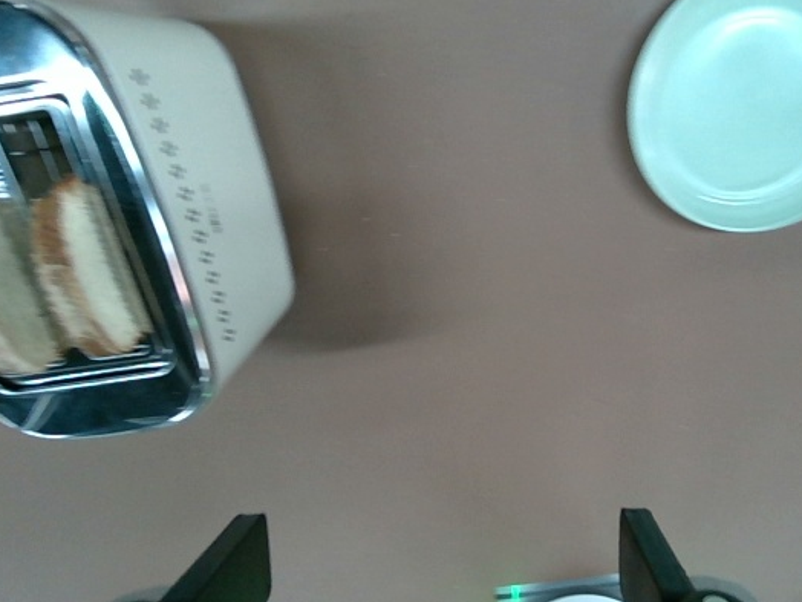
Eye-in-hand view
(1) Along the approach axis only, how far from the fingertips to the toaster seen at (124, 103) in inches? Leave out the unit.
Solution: 6.2
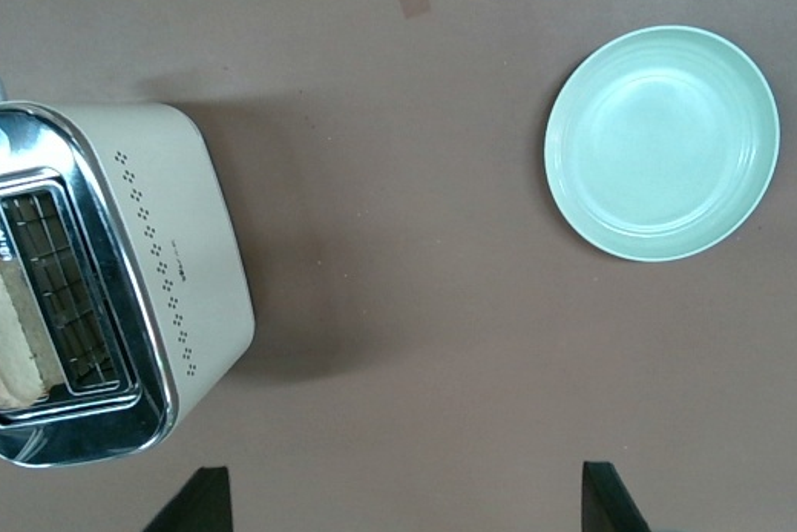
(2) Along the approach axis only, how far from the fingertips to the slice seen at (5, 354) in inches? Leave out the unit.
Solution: 8.2
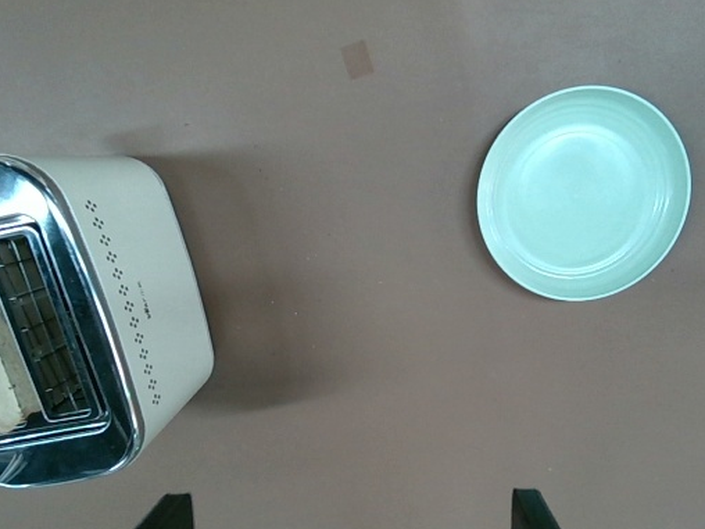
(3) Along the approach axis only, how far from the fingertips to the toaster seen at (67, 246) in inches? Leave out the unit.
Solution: 8.4
